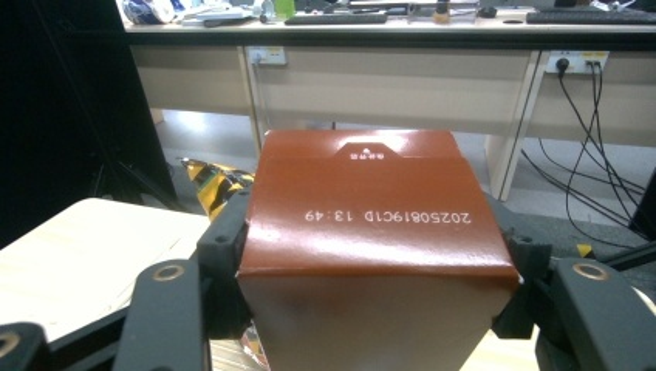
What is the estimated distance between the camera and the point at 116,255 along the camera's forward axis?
1.466ft

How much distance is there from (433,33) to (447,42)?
0.139 ft

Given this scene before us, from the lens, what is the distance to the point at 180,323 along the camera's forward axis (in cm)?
5.6

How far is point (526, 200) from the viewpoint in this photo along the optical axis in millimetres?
1539

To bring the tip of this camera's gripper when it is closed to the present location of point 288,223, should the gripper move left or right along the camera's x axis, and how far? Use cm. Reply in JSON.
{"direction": "left", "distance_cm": 1.7}

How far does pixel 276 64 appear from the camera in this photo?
1489 millimetres

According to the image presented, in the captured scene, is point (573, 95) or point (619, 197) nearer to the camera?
point (573, 95)

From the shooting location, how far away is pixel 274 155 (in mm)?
92

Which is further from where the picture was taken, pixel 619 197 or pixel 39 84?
pixel 619 197

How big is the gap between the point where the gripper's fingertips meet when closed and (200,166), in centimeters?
16.4

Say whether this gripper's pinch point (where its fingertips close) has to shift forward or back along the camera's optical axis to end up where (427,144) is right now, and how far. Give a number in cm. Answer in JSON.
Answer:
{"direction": "back", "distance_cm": 1.8}

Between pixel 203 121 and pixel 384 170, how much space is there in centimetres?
267.4

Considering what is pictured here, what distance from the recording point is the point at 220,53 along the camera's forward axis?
153.1 centimetres

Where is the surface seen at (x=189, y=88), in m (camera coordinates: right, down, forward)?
(-0.701, -0.493, 1.701)

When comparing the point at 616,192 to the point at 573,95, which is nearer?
the point at 573,95

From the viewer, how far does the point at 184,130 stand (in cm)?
241.2

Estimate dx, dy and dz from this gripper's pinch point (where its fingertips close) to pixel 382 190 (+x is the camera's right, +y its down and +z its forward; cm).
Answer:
(0.4, -0.5, -3.1)

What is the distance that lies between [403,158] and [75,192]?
5.118 feet

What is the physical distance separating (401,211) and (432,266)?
0.015m

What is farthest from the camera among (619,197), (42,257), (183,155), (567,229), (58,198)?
(183,155)

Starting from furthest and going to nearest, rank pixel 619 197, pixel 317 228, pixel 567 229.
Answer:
pixel 619 197
pixel 567 229
pixel 317 228

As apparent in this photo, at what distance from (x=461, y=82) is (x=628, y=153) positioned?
121.9cm

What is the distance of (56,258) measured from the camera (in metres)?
0.447

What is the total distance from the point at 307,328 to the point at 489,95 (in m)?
1.454

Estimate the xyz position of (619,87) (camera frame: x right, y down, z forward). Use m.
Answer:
(1.014, -0.343, 1.161)

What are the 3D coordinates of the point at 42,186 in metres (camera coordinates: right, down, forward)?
(-1.006, 0.001, 1.178)

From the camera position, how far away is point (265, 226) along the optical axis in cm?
7.3
